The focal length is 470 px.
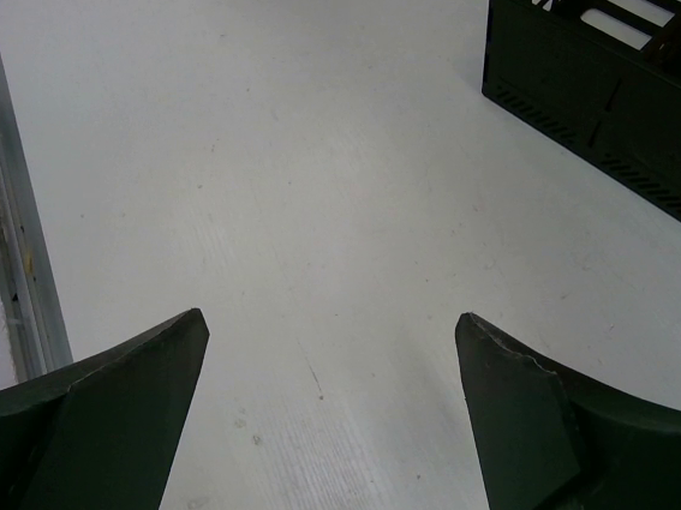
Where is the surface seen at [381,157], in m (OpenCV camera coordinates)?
(0.029, -0.069, 0.335)

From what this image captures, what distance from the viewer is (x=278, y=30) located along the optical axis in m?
0.40

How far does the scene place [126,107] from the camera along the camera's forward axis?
1.336 feet

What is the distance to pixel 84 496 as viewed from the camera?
0.08m

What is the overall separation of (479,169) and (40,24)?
0.45 meters

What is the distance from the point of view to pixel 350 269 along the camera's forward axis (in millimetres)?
312

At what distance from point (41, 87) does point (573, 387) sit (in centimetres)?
51.0

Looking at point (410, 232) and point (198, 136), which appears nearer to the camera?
point (410, 232)

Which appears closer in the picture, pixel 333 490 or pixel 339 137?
pixel 333 490

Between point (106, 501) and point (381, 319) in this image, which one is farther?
point (381, 319)

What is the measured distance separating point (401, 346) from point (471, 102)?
17.9 centimetres

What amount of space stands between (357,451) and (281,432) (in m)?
0.05

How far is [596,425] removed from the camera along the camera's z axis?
68 millimetres

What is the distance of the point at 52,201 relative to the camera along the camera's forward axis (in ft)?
1.28

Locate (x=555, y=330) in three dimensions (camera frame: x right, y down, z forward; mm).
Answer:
(126, 44, 271)

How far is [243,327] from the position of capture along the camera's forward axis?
315 mm

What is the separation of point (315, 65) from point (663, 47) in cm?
23.4

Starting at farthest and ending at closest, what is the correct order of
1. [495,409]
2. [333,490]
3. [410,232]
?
[410,232] → [333,490] → [495,409]

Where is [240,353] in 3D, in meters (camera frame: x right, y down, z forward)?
(-0.066, 0.065, 0.309)

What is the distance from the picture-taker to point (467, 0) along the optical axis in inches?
14.36

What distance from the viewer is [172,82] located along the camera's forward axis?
1.328 feet

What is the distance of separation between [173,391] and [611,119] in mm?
259

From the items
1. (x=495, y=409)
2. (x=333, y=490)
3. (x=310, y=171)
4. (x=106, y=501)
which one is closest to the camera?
(x=106, y=501)
